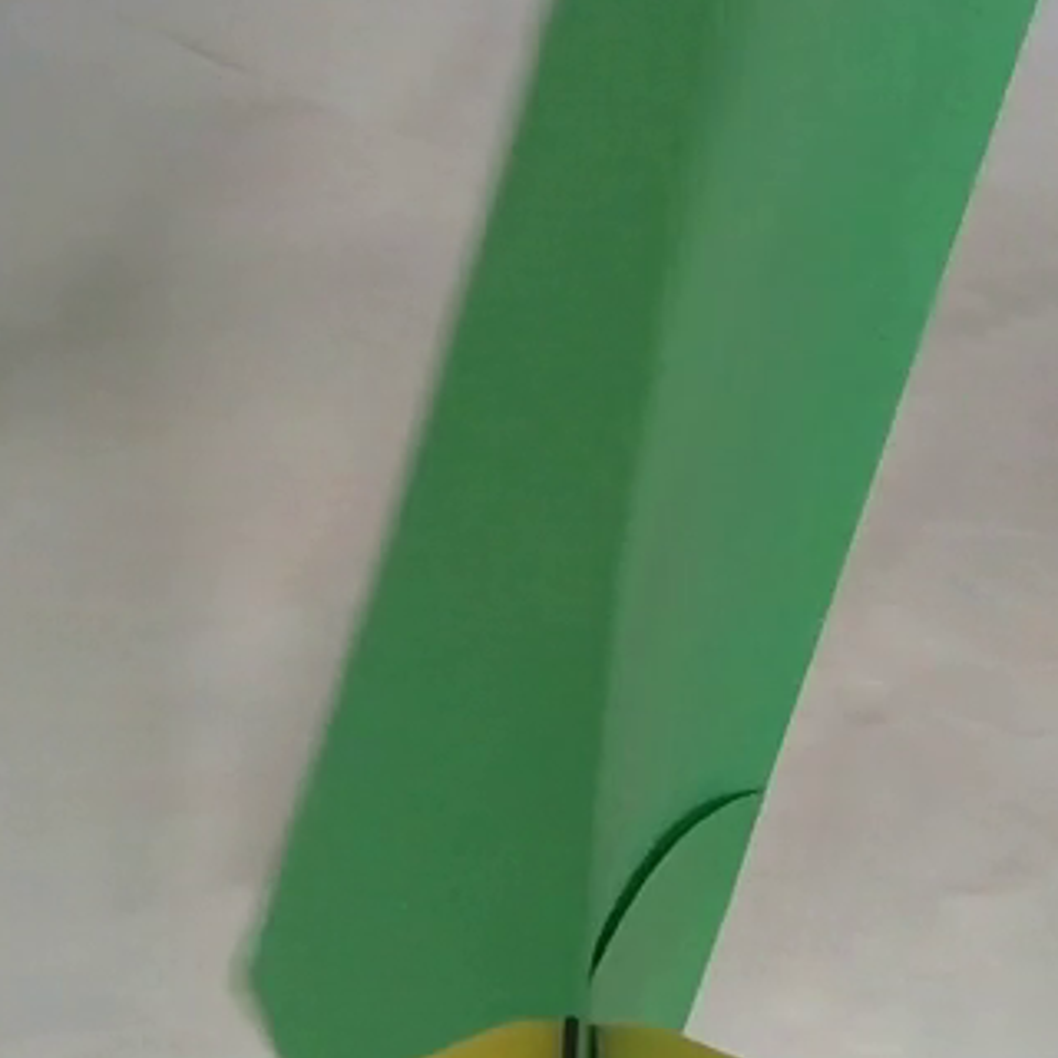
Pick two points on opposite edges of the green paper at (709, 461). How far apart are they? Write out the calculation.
Real span: about 9.9 cm
Edge pixels: (445, 373), (859, 511)
Span in the image = sqrt((859 - 445)^2 + (511 - 373)^2) = 436 px
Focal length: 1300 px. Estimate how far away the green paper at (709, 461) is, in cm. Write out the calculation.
Depth = focal length * real span / span in the image = 1300 * 9.9 / 436 = 29.5 cm
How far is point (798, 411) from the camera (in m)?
0.29
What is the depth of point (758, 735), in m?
0.29
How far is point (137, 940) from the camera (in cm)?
25.3
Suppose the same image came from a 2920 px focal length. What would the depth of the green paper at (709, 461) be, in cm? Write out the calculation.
Depth = focal length * real span / span in the image = 2920 * 9.9 / 436 = 66.3 cm
